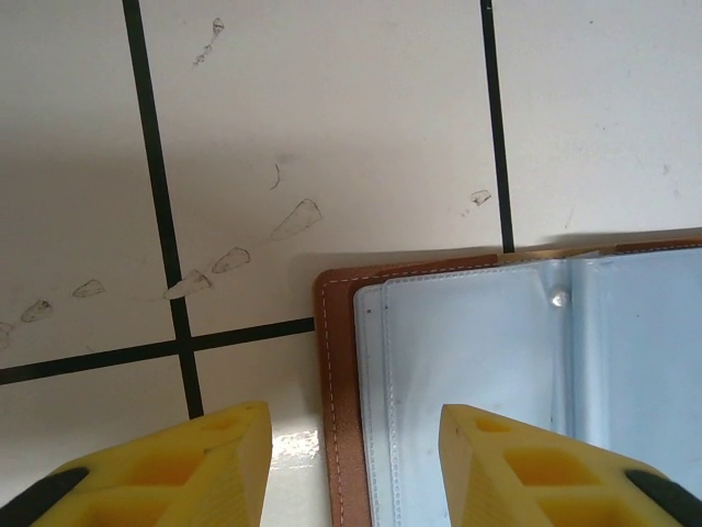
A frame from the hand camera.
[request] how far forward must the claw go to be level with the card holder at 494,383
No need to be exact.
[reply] Around 33 millimetres
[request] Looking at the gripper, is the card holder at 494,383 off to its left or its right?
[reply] Right
